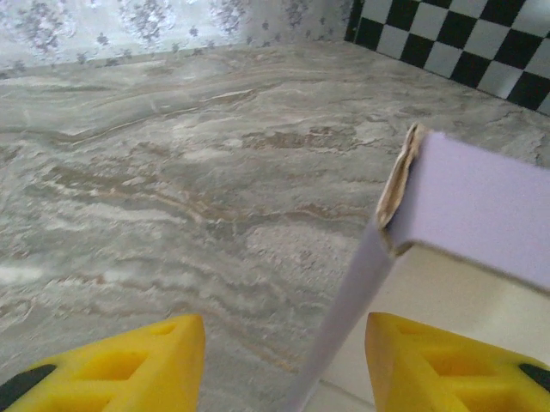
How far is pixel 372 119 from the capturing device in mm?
371

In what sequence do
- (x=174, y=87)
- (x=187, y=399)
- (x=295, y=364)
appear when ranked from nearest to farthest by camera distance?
1. (x=187, y=399)
2. (x=295, y=364)
3. (x=174, y=87)

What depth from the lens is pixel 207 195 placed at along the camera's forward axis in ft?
0.835

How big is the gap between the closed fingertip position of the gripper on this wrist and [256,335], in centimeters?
9.7

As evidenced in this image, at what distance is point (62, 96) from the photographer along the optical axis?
0.326m

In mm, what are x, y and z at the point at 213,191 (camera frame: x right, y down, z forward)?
(-50, -11, 258)

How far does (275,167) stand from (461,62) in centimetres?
35.5

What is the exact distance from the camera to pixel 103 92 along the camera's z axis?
34.1 centimetres

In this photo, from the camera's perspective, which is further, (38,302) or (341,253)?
(341,253)

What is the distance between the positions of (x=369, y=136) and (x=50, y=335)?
0.305 metres

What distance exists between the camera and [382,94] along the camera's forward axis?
0.421m

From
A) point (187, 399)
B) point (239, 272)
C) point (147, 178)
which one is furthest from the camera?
point (147, 178)

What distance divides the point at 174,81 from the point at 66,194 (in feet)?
0.635

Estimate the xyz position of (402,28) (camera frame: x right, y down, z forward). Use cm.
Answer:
(18.1, -26.1, 48.9)

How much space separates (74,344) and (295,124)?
0.260 meters

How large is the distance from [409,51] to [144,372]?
21.88 inches

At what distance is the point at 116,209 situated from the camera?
0.763 feet

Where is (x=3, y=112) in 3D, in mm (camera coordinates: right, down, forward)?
(-244, -84, 296)

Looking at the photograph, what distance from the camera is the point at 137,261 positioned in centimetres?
20.6

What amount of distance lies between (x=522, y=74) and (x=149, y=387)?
0.543 meters

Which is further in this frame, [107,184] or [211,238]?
[107,184]

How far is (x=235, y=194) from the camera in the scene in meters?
0.259

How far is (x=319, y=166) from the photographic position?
0.979 ft

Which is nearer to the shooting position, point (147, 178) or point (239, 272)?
point (239, 272)

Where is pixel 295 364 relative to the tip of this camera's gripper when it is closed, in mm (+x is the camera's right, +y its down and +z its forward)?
(7, 47, 81)

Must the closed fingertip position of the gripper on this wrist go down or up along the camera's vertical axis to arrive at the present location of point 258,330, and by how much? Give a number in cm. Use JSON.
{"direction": "down", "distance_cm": 3.3}

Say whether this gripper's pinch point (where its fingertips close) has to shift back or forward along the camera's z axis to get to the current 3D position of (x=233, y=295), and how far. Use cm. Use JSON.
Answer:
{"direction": "forward", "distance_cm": 10.5}
